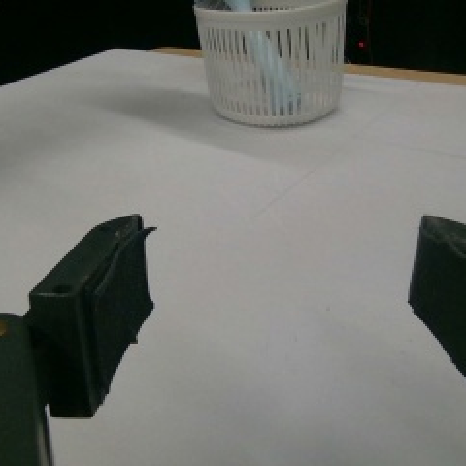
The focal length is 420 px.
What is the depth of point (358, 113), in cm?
37.3
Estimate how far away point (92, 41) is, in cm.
103.6
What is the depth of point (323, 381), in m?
0.166
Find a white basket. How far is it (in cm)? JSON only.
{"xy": [272, 45], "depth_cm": 32.0}
